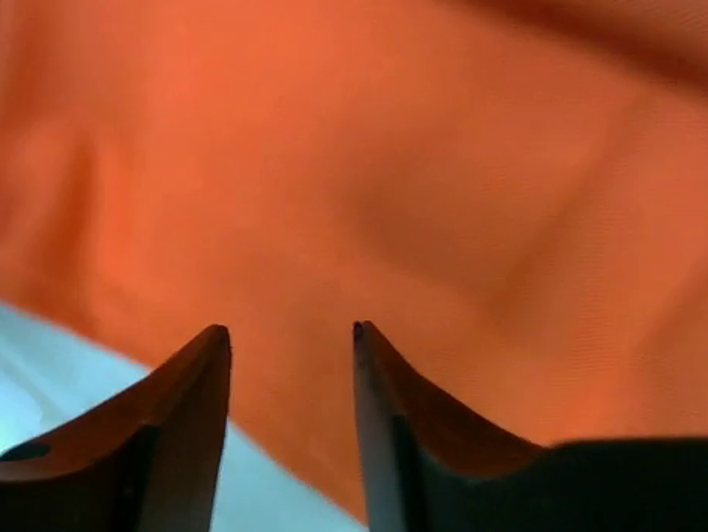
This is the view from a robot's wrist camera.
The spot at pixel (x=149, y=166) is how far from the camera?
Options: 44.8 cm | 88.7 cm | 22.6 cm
22.6 cm
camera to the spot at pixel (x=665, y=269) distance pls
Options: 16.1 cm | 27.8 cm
16.1 cm
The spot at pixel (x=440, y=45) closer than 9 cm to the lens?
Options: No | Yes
No
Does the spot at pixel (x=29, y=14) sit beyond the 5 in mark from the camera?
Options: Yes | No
Yes
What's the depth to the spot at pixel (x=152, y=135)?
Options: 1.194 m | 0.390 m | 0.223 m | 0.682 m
0.223 m
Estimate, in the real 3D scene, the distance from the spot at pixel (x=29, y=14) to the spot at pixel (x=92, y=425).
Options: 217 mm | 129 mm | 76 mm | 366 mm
217 mm
